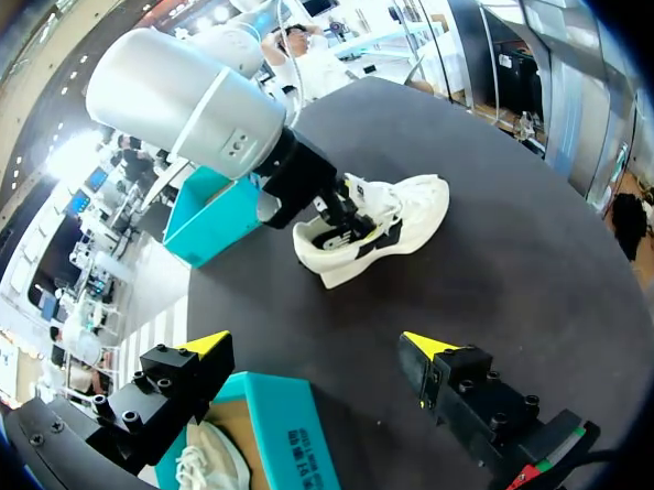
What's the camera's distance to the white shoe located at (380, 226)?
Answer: 34.3cm
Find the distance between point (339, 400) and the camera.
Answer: 29.3cm
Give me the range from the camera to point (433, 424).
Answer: 21.9cm
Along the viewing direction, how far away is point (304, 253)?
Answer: 35.8cm
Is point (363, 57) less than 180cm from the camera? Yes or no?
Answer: No
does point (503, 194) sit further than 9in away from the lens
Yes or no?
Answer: Yes
